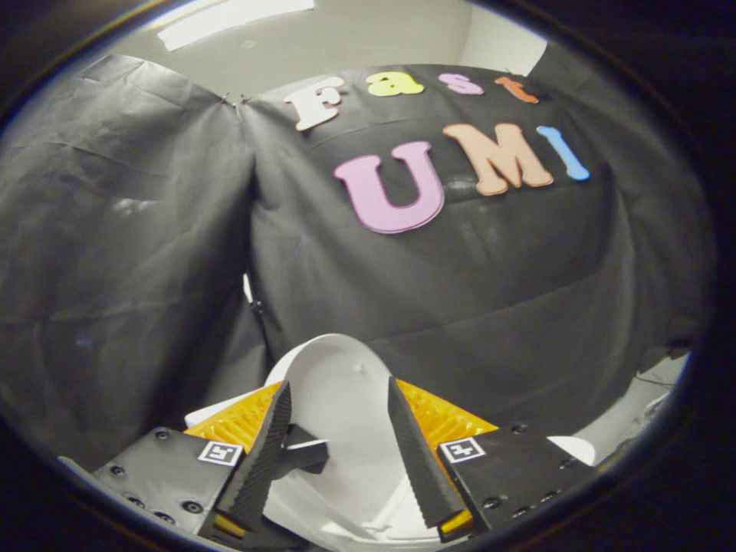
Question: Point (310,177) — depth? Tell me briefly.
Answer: It's about 70.9 cm away.

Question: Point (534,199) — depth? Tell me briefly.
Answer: It's about 63.3 cm away.

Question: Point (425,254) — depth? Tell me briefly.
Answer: It's about 65.5 cm away.

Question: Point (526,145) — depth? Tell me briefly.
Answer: It's about 63.3 cm away.

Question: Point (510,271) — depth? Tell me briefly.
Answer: It's about 63.0 cm away.

